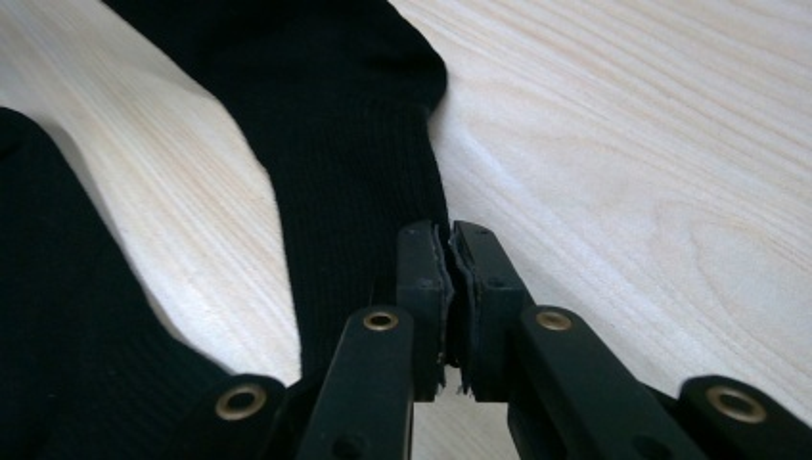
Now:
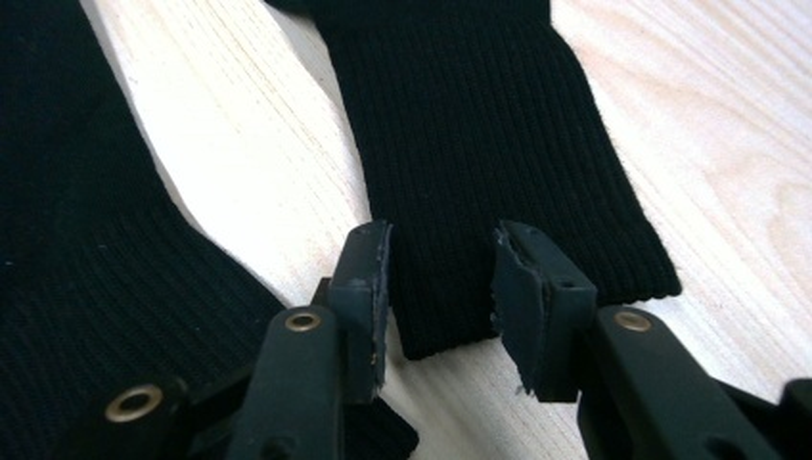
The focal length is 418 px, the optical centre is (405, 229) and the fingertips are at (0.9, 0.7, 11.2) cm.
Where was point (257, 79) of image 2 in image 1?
[213, 208]
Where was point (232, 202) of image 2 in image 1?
[205, 314]
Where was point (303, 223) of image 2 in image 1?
[261, 320]
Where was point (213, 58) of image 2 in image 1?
[179, 198]
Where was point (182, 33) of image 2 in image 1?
[155, 183]
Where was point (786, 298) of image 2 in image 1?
[670, 307]
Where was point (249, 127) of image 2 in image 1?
[212, 249]
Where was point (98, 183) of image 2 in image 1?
[106, 320]
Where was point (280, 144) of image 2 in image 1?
[236, 258]
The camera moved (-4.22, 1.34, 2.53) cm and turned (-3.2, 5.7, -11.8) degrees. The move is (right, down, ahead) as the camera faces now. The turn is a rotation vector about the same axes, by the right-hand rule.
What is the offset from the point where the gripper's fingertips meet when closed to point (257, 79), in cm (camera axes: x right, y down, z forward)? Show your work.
Match in image 1: (213, 208)
Lens distortion: small
Without the rotation = (213, 208) rotated by (3.2, -5.7, 11.8) degrees = (170, 137)
Parallax in x = 170 - 257 = -87 px
Pixels from centre = 170 - 405 = -235 px
Depth = (focal length × move right - pixels from centre × move ahead) / parallax = (418 × (-4.22) - (-235) × 2.53) / (-87) = (-1763.96 - (-594.55)) / (-87) = -1169.41 / (-87) = 13.4 cm
Right of the camera = (x - centre x) × depth / focal length = (257 - 405) × 13.4 / 418 = -4.7 cm
Down from the camera = (y - centre y) × depth / focal length = (79 - 229) × 13.4 / 418 = -4.8 cm
Offset = (right, down, depth) - fingertips = (-4.7, -4.8, 13.4) - (0.9, 0.7, 11.2) = (-5.6, -5.5, 2.2) cm
If I closed now, would that point be between the fingertips? no
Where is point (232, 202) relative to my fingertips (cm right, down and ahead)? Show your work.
Match in image 1: (205, 314)
Lens distortion: small
Without the rotation = (205, 314) rotated by (3.2, -5.7, 11.8) degrees = (141, 245)
Parallax in x = 141 - 232 = -91 px
Pixels from centre = 141 - 405 = -264 px
Depth = (focal length × move right - pixels from centre × move ahead) / parallax = (418 × (-4.22) - (-264) × 2.53) / (-91) = (-1763.96 - (-667.92)) / (-91) = -1096.04 / (-91) = 12.0 cm
Right of the camera = (x - centre x) × depth / focal length = (232 - 405) × 12.0 / 418 = -5.0 cm
Down from the camera = (y - centre y) × depth / focal length = (202 - 229) × 12.0 / 418 = -0.8 cm
Offset = (right, down, depth) - fingertips = (-5.0, -0.8, 12.0) - (0.9, 0.7, 11.2) = (-5.9, -1.5, 0.8) cm
If I closed now, would that point be between the fingertips? no
